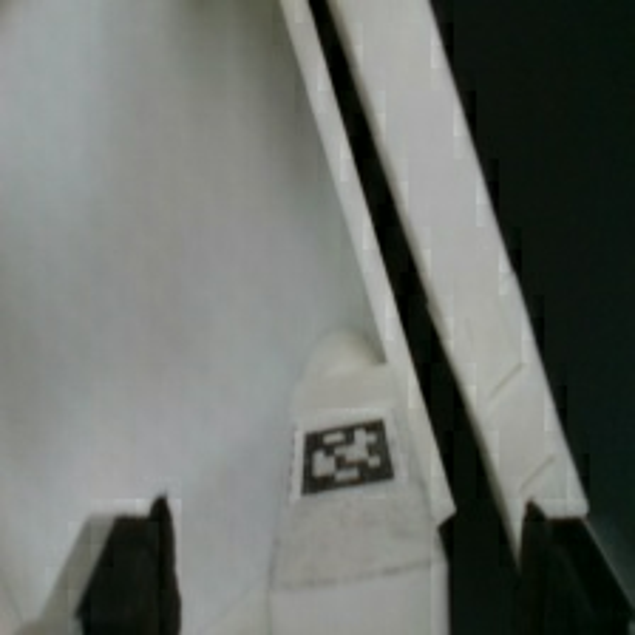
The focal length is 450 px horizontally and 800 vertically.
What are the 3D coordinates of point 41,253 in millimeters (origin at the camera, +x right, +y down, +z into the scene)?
(-98, -12, 158)

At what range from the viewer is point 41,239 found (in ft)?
0.515

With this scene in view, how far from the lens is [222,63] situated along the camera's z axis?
0.150m

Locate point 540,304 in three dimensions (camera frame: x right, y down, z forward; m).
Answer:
(0.078, -0.002, 0.161)

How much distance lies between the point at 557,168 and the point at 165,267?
13.7 centimetres

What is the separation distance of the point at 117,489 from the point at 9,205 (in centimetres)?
6.8

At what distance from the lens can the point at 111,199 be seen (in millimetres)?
155

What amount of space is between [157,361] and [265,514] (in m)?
0.051

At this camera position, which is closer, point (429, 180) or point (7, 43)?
point (429, 180)

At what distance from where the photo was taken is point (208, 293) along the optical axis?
0.525 ft

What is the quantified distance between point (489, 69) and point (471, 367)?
5.8 cm

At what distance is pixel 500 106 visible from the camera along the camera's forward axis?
15.1 centimetres

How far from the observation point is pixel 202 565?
174 mm

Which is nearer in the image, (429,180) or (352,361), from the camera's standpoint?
(429,180)

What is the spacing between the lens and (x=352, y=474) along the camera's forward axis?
0.099 m

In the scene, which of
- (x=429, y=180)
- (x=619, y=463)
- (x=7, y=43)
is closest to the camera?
(x=429, y=180)

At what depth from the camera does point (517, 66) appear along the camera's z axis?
0.150 m

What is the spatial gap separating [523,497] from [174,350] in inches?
4.77

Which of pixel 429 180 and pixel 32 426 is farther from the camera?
pixel 32 426

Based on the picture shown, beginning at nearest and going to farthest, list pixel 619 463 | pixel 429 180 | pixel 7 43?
pixel 429 180 → pixel 7 43 → pixel 619 463

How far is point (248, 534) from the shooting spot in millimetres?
172

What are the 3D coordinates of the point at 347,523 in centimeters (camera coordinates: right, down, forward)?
(0.5, 2.3, 8.8)

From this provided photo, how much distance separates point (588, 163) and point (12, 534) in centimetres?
22.5
